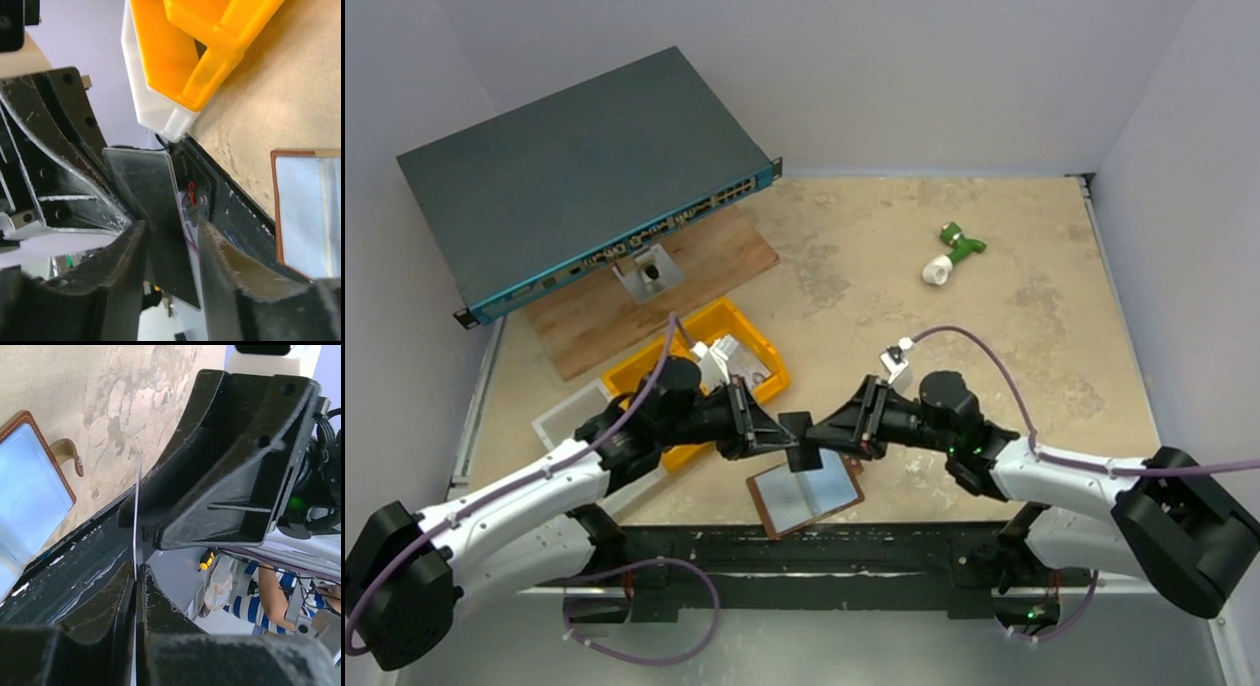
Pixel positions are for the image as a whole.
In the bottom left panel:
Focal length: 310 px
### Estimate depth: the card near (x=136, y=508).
165 mm.

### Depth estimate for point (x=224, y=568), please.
1010 mm.

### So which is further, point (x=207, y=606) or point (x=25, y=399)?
Point (x=207, y=606).

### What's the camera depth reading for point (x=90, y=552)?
344 mm.

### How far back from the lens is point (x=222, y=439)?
198 mm.

